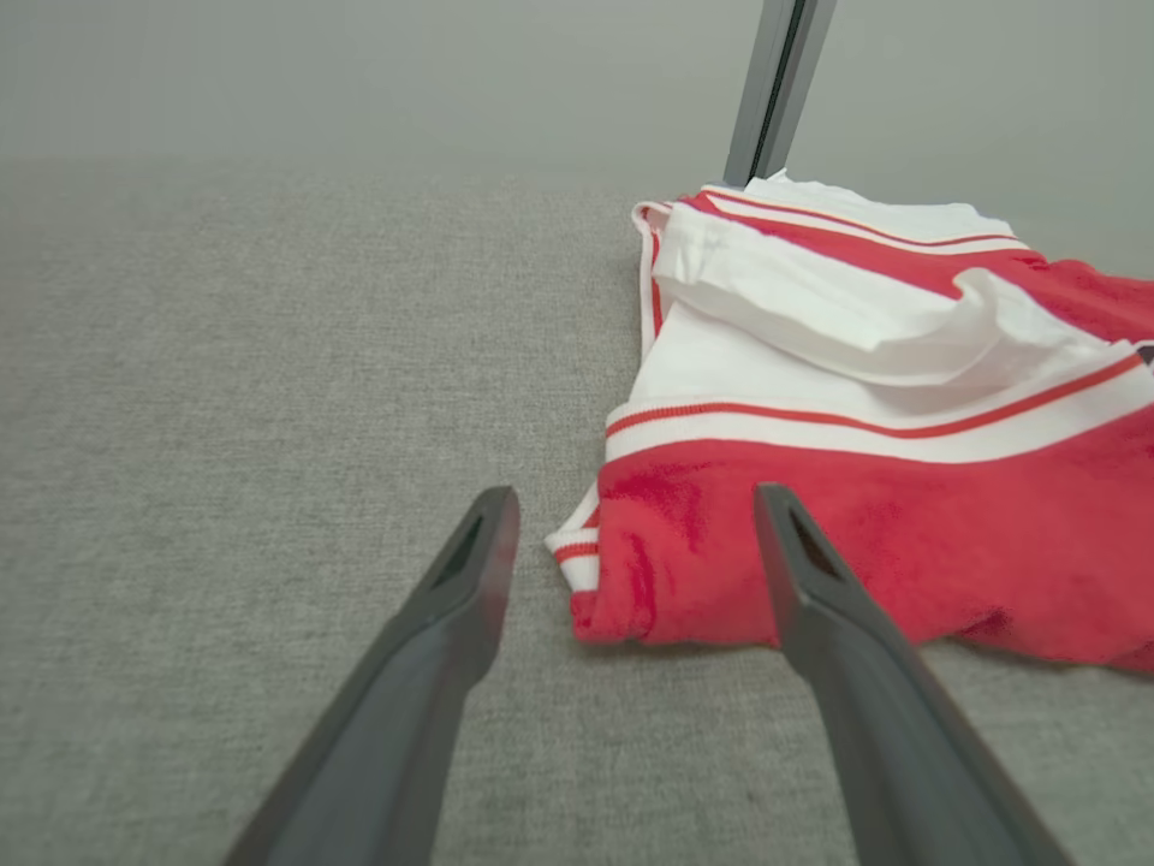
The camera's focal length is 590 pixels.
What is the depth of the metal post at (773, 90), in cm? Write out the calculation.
Physical span ≈ 6.3 cm
Opposite edges: (745, 82), (804, 99)
Apparent span = √((804 − 745)² + (99 − 82)²) = 61 px
Depth = focal length × physical span / apparent span = 590 × 6.3 / 61 = 60.9 cm
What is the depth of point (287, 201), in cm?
24.3
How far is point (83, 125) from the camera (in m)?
0.510
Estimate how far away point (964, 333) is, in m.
0.152
